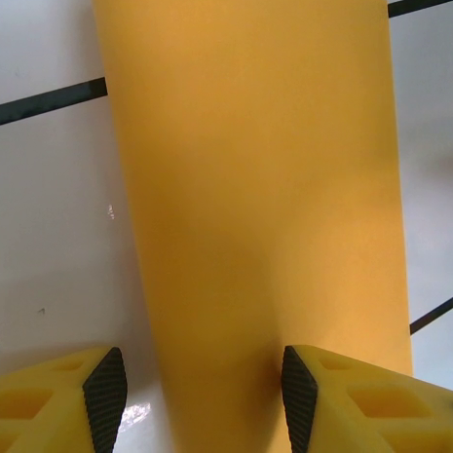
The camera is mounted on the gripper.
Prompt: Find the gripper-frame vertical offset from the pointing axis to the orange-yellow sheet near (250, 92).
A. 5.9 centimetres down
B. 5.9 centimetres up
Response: B.

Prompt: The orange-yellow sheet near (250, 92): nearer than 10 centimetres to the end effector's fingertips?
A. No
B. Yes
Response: B.

